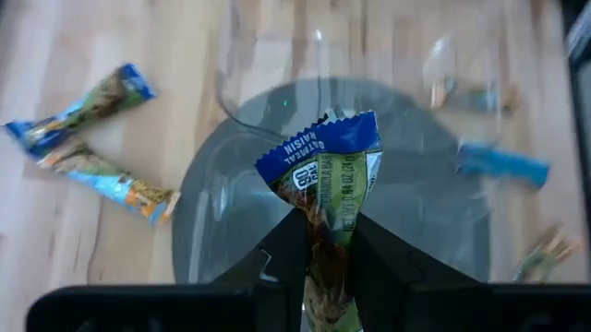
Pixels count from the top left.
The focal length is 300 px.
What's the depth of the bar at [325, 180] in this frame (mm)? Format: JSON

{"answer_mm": 93}

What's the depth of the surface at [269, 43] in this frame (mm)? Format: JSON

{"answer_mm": 363}

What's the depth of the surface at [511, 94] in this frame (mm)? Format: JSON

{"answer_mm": 410}

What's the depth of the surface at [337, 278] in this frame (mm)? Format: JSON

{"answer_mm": 93}

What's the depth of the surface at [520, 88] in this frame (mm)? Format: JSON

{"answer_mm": 414}

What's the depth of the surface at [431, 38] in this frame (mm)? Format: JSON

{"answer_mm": 403}

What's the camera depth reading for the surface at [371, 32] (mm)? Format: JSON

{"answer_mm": 389}

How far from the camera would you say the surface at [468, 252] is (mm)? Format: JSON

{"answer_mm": 360}

